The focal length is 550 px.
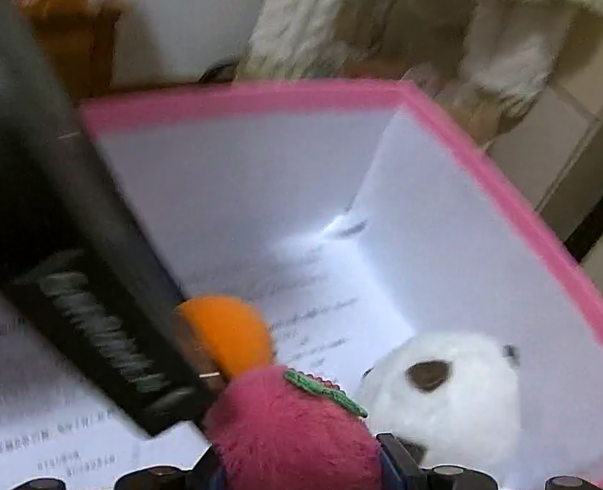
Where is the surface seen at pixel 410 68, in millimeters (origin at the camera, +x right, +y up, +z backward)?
(207, 345, -999)

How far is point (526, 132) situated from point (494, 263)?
94.6 centimetres

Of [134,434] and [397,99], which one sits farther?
[397,99]

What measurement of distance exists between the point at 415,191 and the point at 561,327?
0.10 metres

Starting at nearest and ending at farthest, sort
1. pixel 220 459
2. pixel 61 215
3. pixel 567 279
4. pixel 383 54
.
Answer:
pixel 61 215, pixel 220 459, pixel 567 279, pixel 383 54

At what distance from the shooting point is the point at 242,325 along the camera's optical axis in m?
0.17

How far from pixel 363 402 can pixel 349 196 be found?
13.3cm

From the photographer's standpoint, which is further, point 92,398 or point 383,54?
point 383,54

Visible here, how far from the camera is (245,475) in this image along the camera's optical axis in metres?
0.13

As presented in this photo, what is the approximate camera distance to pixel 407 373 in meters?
0.20

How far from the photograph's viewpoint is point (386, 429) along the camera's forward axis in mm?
195

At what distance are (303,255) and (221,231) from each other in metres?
0.05

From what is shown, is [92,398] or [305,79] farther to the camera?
[305,79]

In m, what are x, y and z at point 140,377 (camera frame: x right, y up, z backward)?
(-0.028, -0.022, -0.088)

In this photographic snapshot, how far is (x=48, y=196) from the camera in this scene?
0.07 metres

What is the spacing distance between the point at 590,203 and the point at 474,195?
101.4cm

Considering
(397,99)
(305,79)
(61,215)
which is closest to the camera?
(61,215)

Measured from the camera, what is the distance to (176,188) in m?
0.24

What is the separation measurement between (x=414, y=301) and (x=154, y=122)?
0.16 m

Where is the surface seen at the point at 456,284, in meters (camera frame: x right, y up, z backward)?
(0.074, -0.018, -0.253)

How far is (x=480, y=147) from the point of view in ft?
3.28

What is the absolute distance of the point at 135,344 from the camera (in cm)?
8.4

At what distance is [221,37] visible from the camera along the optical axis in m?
1.35
